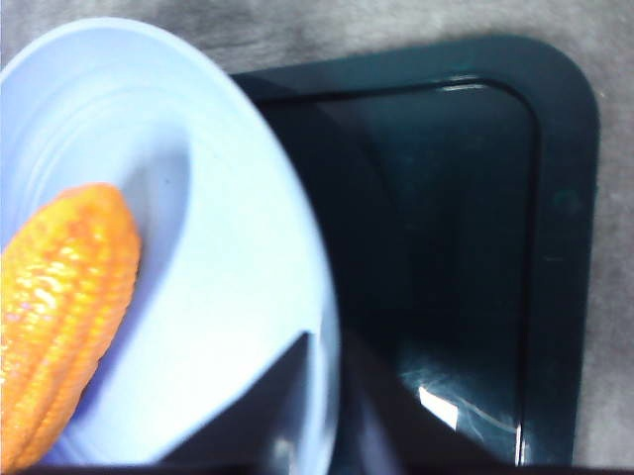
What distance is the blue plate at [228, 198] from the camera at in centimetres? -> 16.1 cm
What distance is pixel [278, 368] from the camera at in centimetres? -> 9.6 cm
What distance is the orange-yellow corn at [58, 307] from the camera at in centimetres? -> 15.2 cm
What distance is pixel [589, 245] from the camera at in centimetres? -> 10.9 cm
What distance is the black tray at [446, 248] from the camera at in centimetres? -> 12.7 cm
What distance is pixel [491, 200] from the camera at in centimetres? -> 12.1 cm
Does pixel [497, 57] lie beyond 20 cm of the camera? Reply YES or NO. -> NO
